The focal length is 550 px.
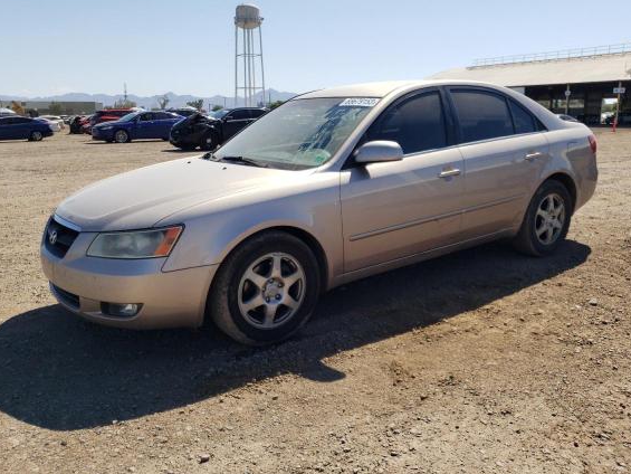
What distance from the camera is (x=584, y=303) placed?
4100mm

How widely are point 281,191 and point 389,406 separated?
1.43 meters

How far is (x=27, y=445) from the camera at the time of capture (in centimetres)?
257

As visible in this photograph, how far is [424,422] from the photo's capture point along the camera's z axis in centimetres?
271

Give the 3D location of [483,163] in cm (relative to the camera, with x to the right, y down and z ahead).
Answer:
(135, -59, 444)

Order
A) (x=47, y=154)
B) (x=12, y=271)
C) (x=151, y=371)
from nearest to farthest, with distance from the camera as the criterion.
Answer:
1. (x=151, y=371)
2. (x=12, y=271)
3. (x=47, y=154)

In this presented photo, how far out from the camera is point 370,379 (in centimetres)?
310

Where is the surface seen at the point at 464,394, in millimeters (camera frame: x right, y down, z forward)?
(794, 838, 2951)

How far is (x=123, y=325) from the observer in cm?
322

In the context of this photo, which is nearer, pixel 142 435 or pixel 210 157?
pixel 142 435

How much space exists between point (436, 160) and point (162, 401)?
257cm

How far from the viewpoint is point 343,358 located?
11.0 ft

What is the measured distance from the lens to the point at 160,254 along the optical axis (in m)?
3.10

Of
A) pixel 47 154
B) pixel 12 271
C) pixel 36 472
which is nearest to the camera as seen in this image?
pixel 36 472

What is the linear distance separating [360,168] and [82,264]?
6.11 feet

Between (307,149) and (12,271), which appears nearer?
(307,149)

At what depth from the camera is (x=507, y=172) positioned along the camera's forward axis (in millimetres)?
4623

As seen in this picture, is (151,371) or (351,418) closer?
(351,418)

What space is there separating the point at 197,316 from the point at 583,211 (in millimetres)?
5757

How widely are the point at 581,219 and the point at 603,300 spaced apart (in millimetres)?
2866

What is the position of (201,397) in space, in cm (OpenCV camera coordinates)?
(-61, 86, 296)

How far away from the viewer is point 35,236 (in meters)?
6.39

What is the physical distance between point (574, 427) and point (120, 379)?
2.41 metres
